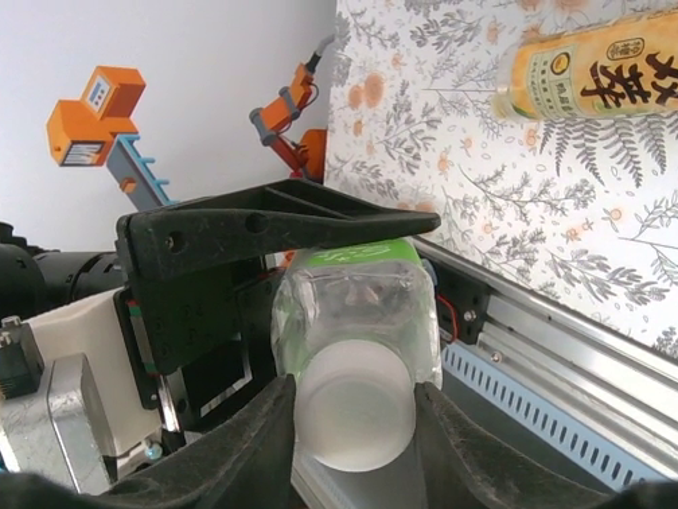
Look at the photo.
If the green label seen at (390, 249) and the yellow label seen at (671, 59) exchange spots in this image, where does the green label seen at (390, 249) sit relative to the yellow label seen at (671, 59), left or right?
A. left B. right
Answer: B. right
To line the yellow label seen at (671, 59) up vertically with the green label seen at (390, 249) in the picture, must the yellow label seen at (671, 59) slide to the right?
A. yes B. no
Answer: B. no
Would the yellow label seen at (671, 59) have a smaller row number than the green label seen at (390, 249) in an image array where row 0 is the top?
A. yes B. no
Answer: A. yes
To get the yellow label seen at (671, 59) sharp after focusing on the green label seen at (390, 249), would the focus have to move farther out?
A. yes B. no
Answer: A. yes
